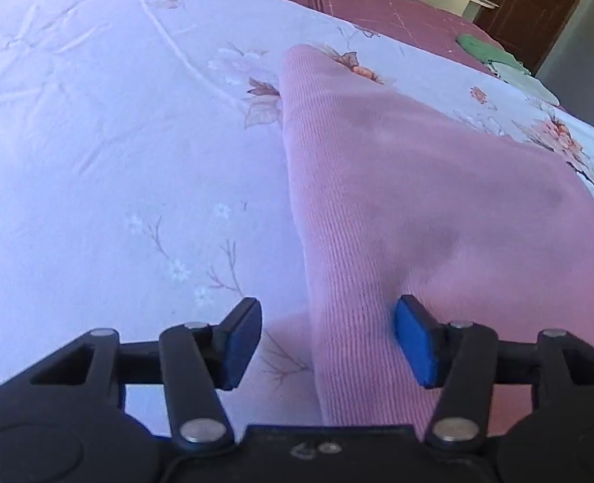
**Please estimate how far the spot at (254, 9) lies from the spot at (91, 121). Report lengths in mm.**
236 millimeters.

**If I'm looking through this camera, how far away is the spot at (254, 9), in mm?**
372 millimeters.

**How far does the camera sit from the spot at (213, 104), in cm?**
25.7 centimeters.

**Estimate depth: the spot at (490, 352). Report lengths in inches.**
3.4 inches.

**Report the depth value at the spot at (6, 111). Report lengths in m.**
0.193 meters.

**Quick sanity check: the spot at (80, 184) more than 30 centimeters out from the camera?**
No.

